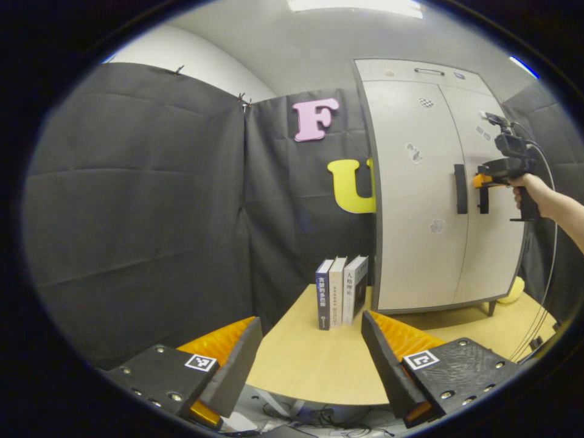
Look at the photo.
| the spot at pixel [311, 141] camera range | 1013 mm |
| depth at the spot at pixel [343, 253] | 1018 mm |
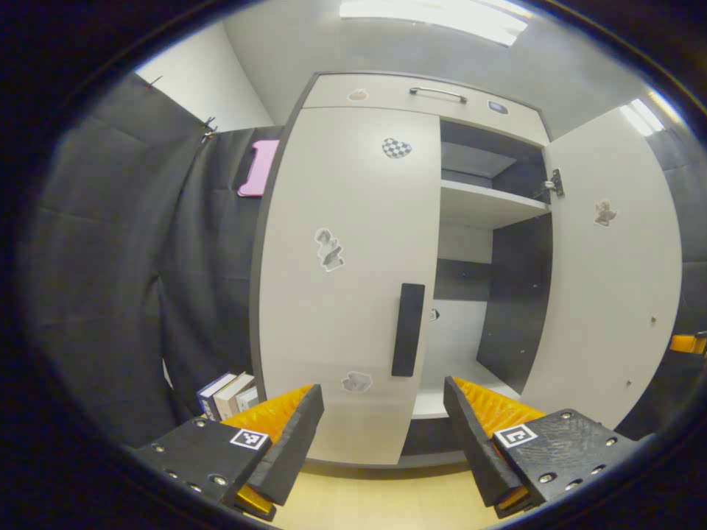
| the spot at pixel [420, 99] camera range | 342 mm |
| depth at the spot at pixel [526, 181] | 410 mm |
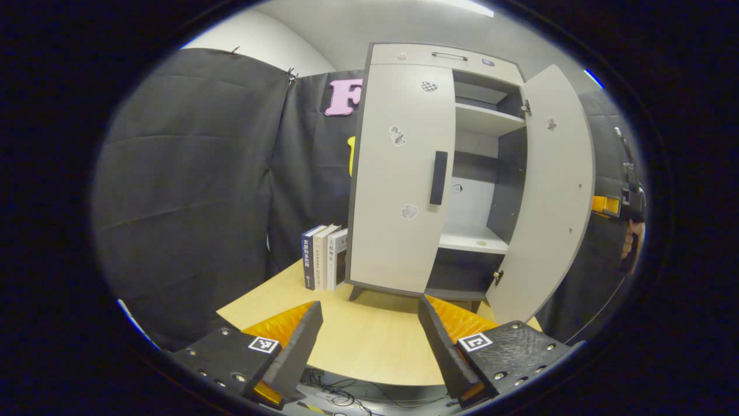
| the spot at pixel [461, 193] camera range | 705 mm |
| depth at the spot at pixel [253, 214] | 990 mm |
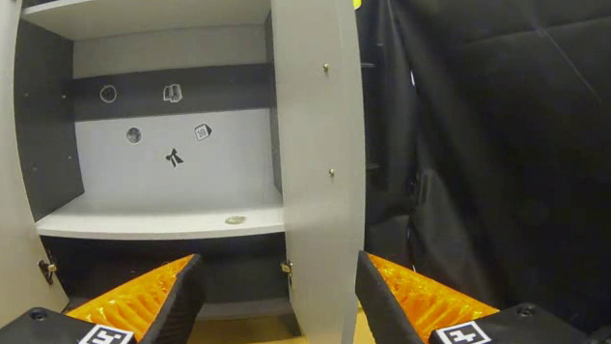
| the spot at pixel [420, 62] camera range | 1001 mm |
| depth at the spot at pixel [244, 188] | 773 mm |
